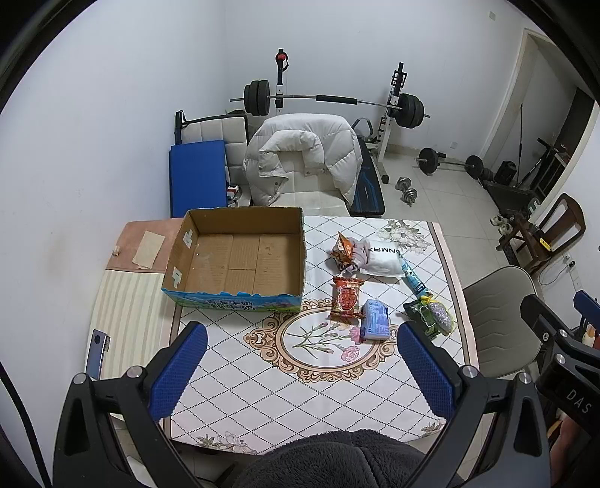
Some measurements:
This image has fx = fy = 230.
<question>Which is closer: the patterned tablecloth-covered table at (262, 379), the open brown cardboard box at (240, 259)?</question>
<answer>patterned tablecloth-covered table</answer>
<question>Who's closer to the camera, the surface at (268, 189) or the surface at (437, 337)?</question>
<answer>surface at (437, 337)</answer>
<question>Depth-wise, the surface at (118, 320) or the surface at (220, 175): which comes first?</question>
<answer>surface at (118, 320)</answer>
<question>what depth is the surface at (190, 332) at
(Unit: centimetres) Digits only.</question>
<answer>10.0</answer>
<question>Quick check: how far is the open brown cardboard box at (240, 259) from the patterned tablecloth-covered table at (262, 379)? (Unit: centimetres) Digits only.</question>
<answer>32.3</answer>
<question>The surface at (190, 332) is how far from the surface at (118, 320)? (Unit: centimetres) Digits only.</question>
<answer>64.7</answer>
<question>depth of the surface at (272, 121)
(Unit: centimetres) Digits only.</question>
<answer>91.3</answer>
